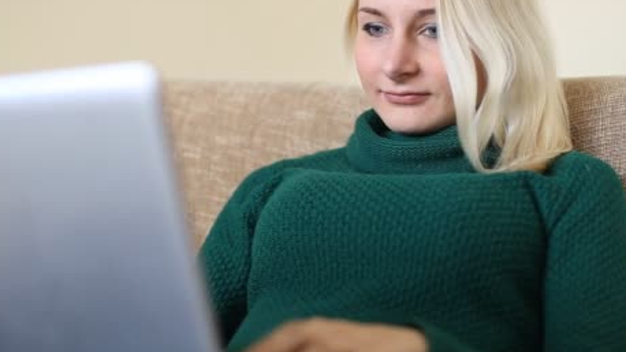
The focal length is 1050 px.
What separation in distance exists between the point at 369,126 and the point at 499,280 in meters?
0.36

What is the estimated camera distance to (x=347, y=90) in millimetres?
1649

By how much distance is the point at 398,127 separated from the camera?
1.41 metres

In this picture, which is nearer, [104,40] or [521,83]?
[521,83]

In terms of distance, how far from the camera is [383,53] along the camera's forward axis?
4.61ft

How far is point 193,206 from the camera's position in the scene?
5.20 feet

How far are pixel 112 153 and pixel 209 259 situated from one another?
755mm

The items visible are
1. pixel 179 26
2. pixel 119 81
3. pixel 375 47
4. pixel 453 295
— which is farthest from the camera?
pixel 179 26

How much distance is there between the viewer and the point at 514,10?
1.37 m

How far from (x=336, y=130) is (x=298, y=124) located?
0.20 feet

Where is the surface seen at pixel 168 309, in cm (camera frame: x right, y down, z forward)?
(-9, 8, 66)

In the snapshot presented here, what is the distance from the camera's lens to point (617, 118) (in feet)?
4.54

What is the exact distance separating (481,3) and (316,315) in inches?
18.2

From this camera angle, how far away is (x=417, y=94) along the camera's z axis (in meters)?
1.39

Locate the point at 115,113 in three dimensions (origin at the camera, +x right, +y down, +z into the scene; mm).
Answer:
(-120, -38, 636)

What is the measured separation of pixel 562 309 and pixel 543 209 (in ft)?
0.47

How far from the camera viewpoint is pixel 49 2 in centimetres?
211

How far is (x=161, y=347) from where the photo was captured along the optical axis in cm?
67

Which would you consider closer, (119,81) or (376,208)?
(119,81)

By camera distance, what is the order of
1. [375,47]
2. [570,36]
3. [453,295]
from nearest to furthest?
[453,295]
[375,47]
[570,36]

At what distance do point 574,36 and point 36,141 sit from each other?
4.73 feet

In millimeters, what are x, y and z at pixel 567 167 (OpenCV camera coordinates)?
(306, -11, 1263)

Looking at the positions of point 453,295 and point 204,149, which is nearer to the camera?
point 453,295
